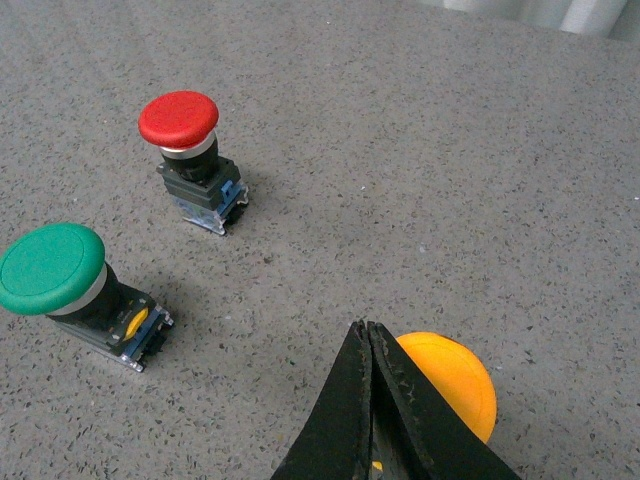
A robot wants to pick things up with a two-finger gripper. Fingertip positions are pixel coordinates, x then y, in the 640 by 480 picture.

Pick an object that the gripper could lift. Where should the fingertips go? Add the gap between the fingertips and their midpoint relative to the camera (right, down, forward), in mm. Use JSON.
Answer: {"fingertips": [[136, 180], [251, 144]], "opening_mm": 62, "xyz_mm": [-66, -44, 209]}

